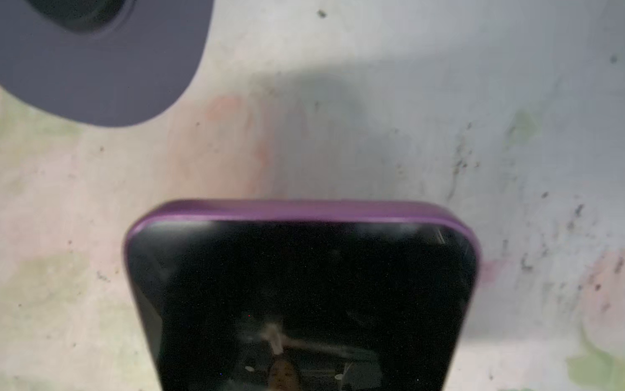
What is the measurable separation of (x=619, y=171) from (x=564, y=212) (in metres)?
0.022

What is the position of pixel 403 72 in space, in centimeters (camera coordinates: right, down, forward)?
(3.0, -3.7, 10.1)

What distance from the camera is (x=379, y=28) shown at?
99 millimetres

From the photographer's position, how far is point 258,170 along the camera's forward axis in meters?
0.101

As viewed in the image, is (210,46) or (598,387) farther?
(598,387)

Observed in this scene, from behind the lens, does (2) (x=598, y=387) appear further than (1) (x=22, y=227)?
Yes

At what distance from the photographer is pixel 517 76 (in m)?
0.104

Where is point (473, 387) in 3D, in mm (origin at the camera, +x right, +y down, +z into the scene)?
(67, 75, 116)

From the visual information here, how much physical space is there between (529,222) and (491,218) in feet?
0.048

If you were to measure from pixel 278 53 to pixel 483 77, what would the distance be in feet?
0.224

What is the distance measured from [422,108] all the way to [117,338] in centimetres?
13.9

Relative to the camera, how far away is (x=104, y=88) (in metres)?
0.095

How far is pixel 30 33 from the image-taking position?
92 millimetres

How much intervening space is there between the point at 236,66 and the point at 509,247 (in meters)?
0.115

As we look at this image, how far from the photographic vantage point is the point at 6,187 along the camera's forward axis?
0.095 m

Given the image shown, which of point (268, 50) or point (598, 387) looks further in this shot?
point (598, 387)

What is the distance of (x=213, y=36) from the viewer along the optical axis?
0.315ft

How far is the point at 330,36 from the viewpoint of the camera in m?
0.099

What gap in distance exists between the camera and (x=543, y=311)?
0.114 meters

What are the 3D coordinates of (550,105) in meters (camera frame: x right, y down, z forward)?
(0.080, -0.028, 0.106)

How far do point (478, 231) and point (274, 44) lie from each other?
0.095 meters
